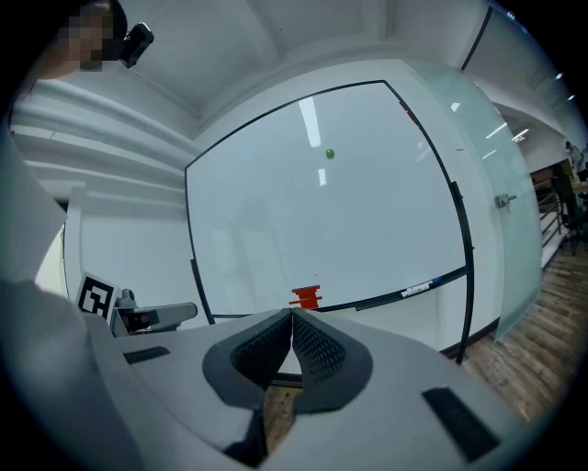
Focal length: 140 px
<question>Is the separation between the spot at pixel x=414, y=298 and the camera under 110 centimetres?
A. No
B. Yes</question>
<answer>B. Yes</answer>
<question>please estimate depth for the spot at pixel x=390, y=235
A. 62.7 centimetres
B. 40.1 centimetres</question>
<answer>B. 40.1 centimetres</answer>
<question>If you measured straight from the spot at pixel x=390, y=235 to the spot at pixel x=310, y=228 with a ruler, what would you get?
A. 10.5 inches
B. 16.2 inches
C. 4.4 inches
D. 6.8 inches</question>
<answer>A. 10.5 inches</answer>
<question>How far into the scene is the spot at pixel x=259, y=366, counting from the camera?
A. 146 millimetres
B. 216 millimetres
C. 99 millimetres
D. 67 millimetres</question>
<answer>D. 67 millimetres</answer>
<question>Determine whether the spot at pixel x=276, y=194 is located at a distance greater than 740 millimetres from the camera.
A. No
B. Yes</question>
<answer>A. No</answer>
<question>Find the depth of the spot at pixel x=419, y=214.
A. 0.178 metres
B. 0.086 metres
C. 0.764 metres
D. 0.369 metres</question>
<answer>D. 0.369 metres</answer>
